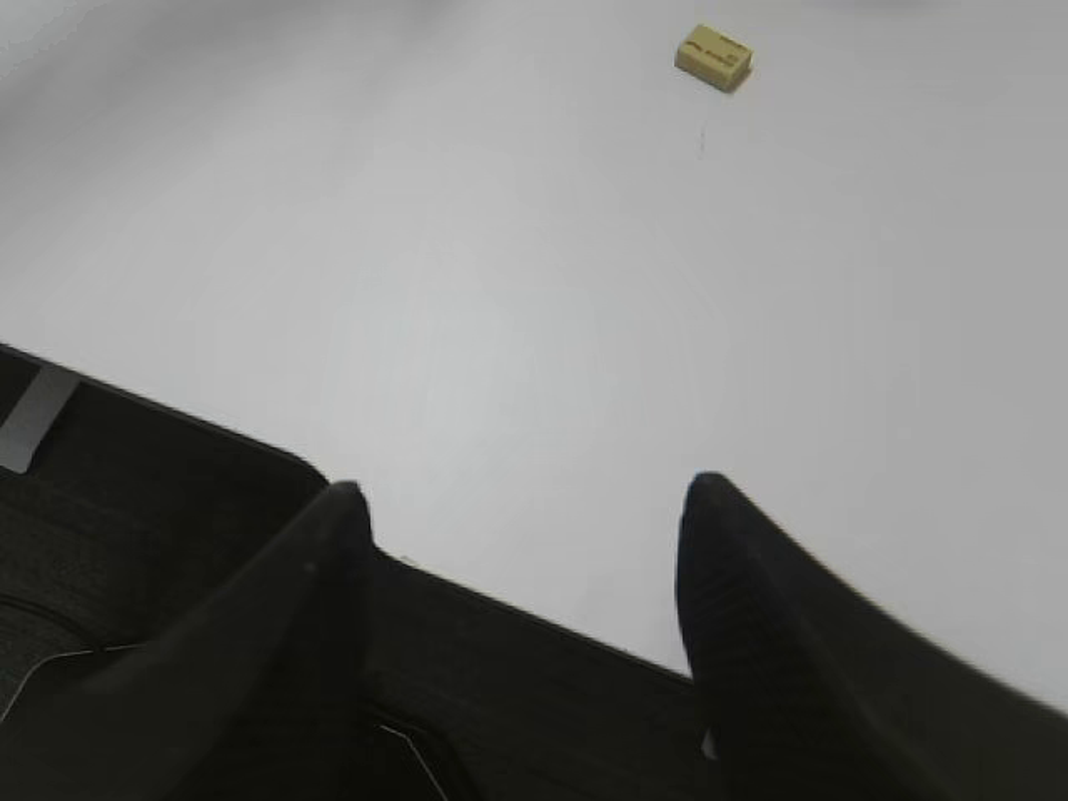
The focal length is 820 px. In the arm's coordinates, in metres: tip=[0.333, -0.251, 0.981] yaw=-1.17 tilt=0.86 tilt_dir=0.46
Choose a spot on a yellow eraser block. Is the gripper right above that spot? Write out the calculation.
Yellow eraser block: pixel (713, 55)
Where the gripper would land: (569, 718)
Error right in the image: about 0.083 m
Error up in the image: about 0.275 m
Image right, in the arm's axes = (cos(yaw), sin(yaw)) = (cos(-1.17), sin(-1.17)) = (0.390, -0.921)
Image up, in the arm's axes = (-sin(yaw), cos(yaw)) = (0.921, 0.390)
Move = error right * image right + error up * image up = 0.083 * (0.390, -0.921) + 0.275 * (0.921, 0.390) = (0.286, 0.031) m
New position = tip + move = (0.333, -0.251) + (0.286, 0.031) = (0.619, -0.220) m
Distance to move = sqrt(0.286^2 + 0.031^2) = 0.288 m
Lined up (within 0.02 m)? 0.288 >= 0.02, so no
